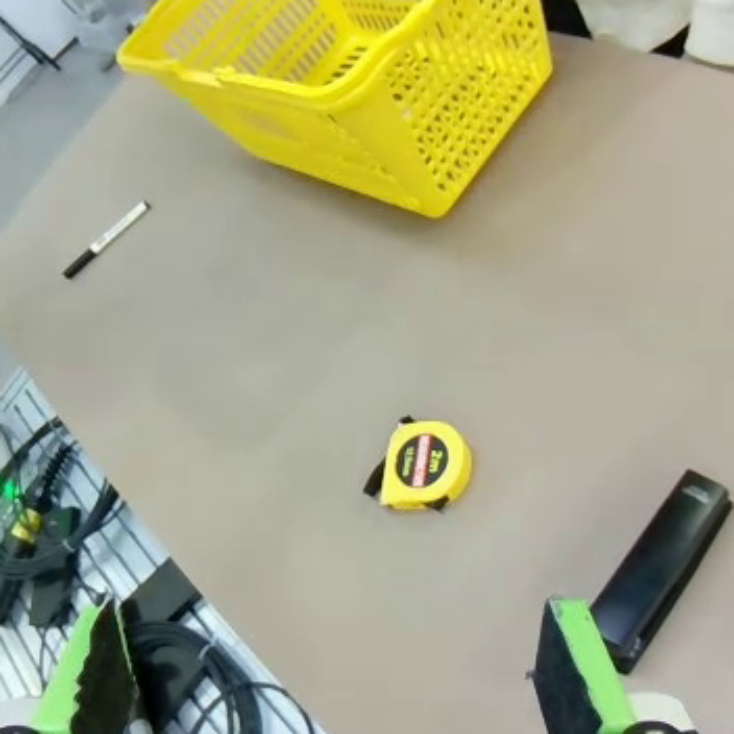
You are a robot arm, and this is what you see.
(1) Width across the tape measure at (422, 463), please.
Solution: 6.2 cm.
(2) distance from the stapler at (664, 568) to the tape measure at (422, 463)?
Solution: 18.2 cm.
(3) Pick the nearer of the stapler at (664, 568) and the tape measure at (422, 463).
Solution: The stapler.
